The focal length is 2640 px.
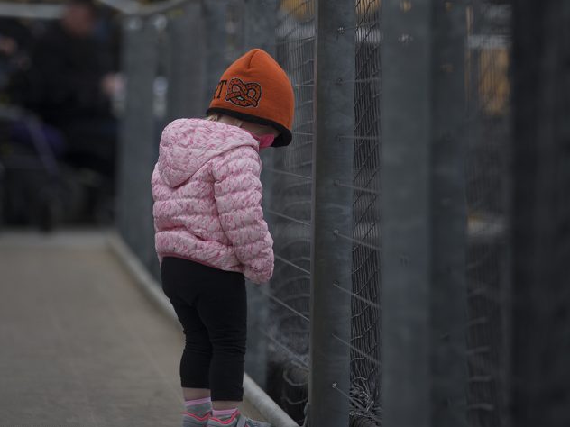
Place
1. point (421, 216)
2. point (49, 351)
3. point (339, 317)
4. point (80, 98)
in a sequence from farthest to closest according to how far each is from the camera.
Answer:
point (80, 98)
point (49, 351)
point (339, 317)
point (421, 216)

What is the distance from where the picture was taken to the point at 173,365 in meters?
10.8

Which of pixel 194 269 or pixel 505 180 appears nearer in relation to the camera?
pixel 505 180

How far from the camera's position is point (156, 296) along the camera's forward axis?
1368 centimetres

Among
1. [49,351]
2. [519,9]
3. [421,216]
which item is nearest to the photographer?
[519,9]

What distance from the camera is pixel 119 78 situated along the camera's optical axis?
23.1 metres

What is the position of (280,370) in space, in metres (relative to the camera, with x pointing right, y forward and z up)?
(-0.02, 9.96, -0.59)

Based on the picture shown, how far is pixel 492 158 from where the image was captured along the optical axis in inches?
234

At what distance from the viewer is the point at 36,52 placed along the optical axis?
21.7m

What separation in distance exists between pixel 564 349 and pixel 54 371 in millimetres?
6142

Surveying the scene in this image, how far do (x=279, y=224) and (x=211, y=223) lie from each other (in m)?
2.12

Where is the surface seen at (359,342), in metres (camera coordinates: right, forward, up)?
(0.23, 8.02, -0.39)

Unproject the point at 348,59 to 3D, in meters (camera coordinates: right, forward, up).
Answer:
(0.18, 7.50, 0.44)

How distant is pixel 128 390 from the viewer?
9.73m

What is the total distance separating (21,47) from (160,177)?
1535cm

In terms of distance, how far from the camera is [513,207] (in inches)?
179

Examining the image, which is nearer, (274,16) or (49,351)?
(274,16)

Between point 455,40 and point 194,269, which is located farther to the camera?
point 194,269

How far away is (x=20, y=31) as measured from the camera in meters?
23.4

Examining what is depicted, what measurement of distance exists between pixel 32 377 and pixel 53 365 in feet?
1.65

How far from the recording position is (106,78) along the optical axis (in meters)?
22.0

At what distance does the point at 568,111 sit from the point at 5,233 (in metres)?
16.7

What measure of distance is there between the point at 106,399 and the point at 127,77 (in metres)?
8.00
